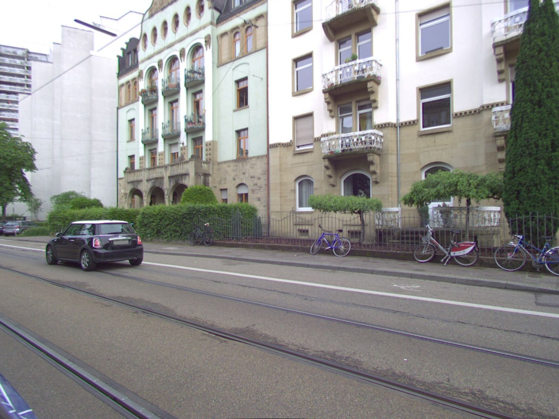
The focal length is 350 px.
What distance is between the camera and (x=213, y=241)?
1647cm

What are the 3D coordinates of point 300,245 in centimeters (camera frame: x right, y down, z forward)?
(81, 136, 1336)

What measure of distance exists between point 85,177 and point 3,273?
132ft

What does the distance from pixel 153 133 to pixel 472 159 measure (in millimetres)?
26040

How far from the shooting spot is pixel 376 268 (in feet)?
31.0

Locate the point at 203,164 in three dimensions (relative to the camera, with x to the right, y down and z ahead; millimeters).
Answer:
(-5395, -3082, 24618)

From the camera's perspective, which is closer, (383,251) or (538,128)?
(538,128)

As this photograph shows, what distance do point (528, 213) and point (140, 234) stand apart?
10.5 m

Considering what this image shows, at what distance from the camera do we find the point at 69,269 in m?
10.0

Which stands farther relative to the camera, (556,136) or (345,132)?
(345,132)

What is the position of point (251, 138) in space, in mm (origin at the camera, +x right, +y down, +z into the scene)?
(-1870, -4615, 23175)

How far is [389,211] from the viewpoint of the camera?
55.7 feet

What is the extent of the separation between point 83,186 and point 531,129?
1884 inches

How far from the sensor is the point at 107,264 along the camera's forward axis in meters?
8.96

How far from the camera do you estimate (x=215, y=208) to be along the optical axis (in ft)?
60.3

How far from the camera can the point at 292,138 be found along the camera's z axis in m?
21.3

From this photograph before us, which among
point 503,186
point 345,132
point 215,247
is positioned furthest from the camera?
point 345,132

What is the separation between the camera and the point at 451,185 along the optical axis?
10948mm

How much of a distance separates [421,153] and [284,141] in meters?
8.29

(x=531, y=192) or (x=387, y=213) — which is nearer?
(x=531, y=192)

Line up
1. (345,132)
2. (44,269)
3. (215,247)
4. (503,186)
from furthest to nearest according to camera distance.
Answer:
(345,132)
(215,247)
(503,186)
(44,269)

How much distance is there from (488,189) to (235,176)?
16671 millimetres

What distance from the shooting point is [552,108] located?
9137 millimetres
